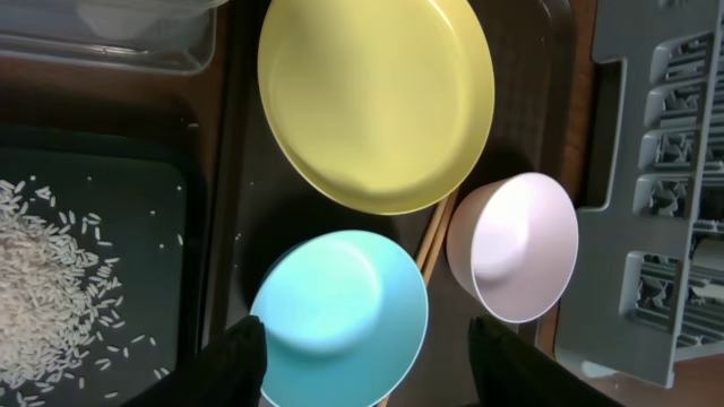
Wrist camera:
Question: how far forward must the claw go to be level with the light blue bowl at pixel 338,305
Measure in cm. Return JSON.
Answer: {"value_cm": 13.7}

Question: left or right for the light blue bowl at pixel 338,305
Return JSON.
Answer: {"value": "left"}

